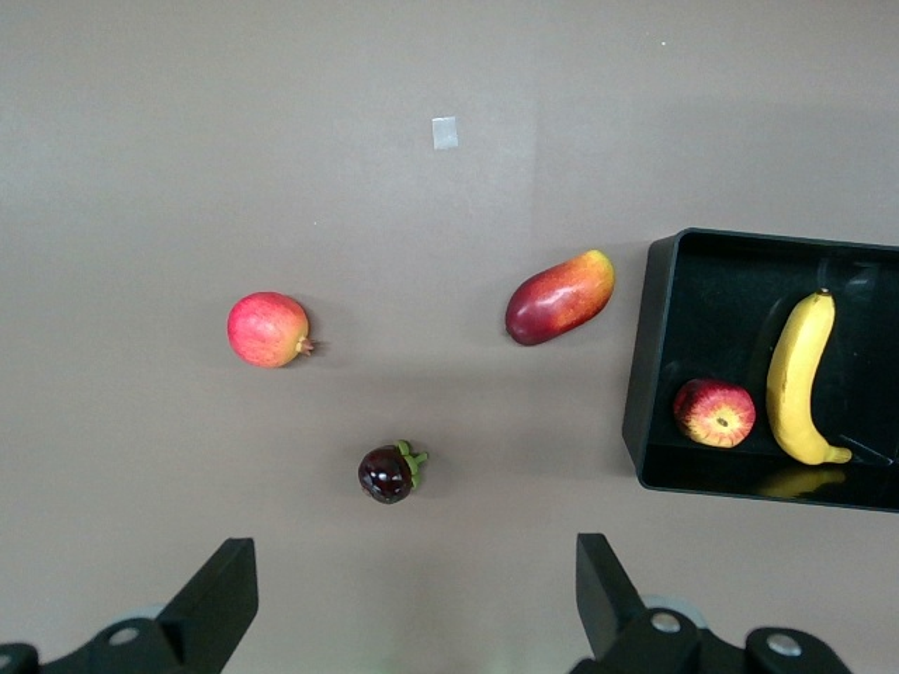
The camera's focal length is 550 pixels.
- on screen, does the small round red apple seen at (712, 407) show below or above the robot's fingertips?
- The small round red apple seen at (712, 407) appears above the robot's fingertips in the photo.
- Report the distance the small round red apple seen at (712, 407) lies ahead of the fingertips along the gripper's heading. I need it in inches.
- The forward distance from the fingertips along the approach axis to the small round red apple seen at (712, 407) is 14.3 in.
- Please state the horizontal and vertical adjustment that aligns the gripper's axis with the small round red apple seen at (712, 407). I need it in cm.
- The sideways and vertical offset from the gripper's axis to the small round red apple seen at (712, 407) is 26.2 cm right and 3.3 cm down.
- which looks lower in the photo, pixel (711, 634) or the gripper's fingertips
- Pixel (711, 634) is lower in the photo.
